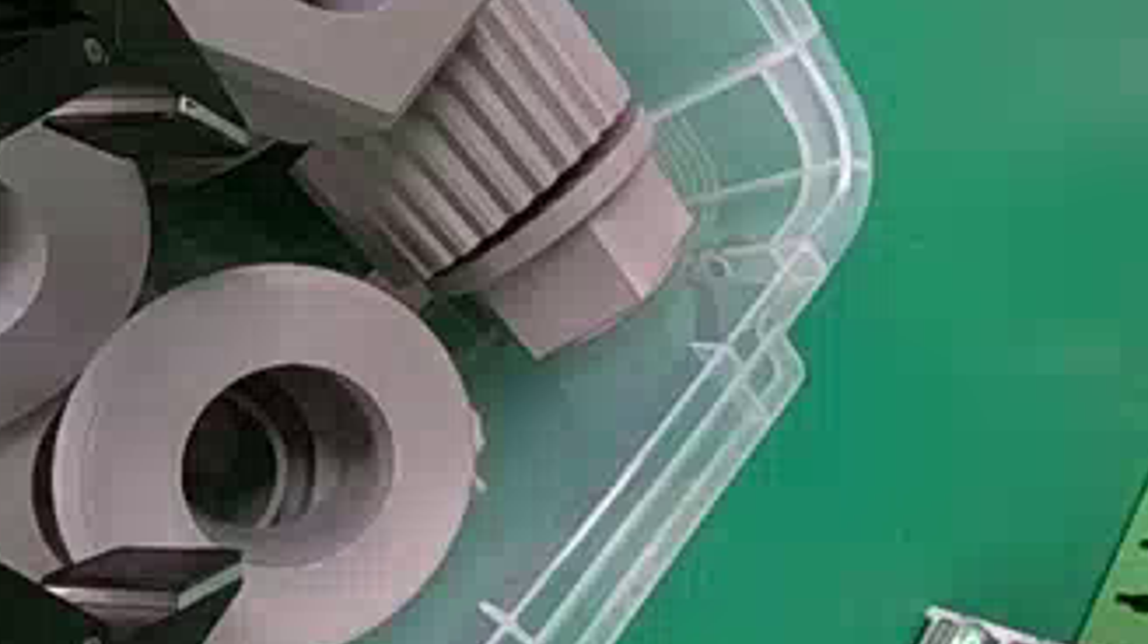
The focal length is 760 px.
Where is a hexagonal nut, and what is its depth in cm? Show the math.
Position in the image: (561, 302)
Opposite edges: (517, 335), (680, 203)
Span in pixels = √((680 − 517)² + (335 − 203)²) = 210 px
Real span ≈ 7.3 cm
Depth = focal length × real span ÷ span in pixels = 760 × 7.3 ÷ 210 = 26.4 cm
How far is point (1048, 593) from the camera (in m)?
0.525
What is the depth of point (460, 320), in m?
0.314
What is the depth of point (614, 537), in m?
0.191
